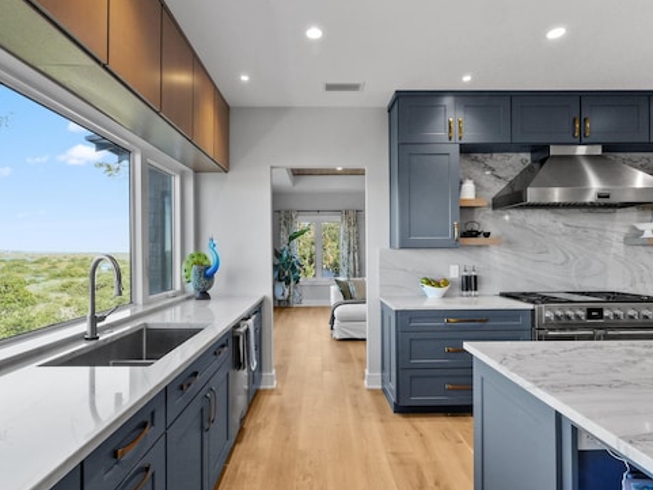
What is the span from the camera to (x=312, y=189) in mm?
9235

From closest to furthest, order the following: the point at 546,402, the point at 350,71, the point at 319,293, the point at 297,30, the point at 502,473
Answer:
the point at 546,402
the point at 502,473
the point at 297,30
the point at 350,71
the point at 319,293

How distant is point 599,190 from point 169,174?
3.51m

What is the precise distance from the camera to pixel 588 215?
12.7 ft

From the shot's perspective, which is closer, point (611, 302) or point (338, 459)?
point (338, 459)

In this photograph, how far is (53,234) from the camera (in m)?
2.05

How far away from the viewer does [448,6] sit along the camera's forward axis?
7.55 feet

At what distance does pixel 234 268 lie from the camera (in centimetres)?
391

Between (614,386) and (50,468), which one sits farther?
(614,386)

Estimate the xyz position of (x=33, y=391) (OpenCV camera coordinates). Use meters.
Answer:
(-0.86, 0.43, 1.20)

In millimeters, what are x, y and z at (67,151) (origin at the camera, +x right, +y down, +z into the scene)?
(-1377, -496, 2214)

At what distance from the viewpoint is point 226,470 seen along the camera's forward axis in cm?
239

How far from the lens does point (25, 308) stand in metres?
1.84

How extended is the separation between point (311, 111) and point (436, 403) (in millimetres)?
2728

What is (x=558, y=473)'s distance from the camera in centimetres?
122

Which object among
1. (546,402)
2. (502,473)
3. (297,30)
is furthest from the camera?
(297,30)

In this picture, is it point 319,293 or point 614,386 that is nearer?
point 614,386

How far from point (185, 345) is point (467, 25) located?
235 cm

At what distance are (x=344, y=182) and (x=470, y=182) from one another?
5307 millimetres

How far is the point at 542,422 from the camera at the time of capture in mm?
1294

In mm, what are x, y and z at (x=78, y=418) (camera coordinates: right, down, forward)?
(-601, 420, 995)

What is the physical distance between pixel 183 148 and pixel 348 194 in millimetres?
6688

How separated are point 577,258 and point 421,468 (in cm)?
253
